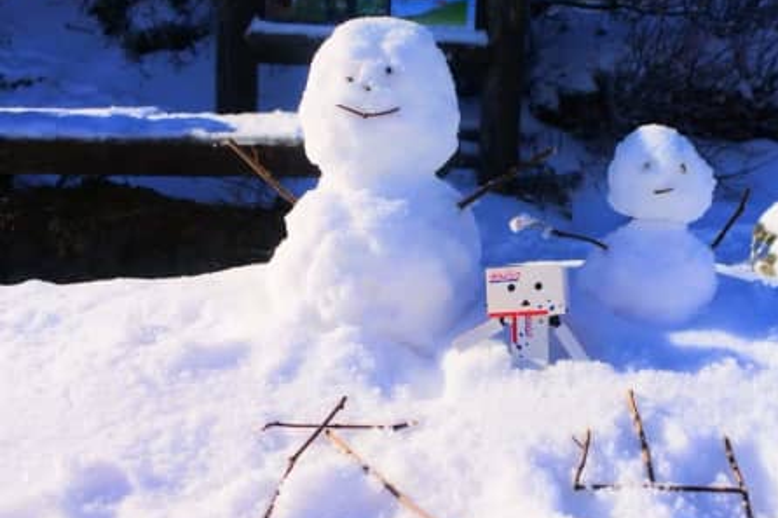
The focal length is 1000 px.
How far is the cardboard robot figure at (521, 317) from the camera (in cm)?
73.9
